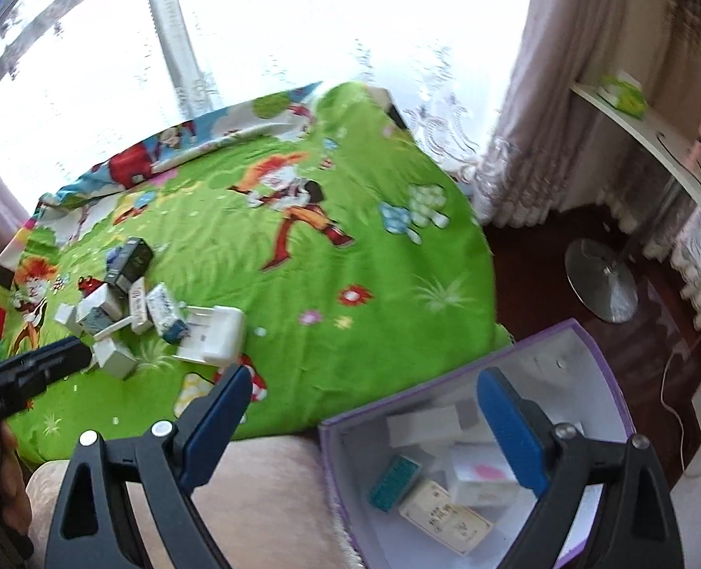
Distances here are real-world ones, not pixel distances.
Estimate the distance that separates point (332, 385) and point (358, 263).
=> roughly 14.2 cm
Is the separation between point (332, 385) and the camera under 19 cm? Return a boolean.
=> false
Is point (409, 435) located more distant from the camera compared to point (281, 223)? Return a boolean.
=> false
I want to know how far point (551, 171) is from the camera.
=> roughly 78.7 cm
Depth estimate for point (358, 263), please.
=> roughly 34.2 cm
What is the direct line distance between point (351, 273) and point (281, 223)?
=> roughly 13.0 cm
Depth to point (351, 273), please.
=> roughly 33.5 cm
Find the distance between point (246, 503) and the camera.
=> roughly 16.7 cm
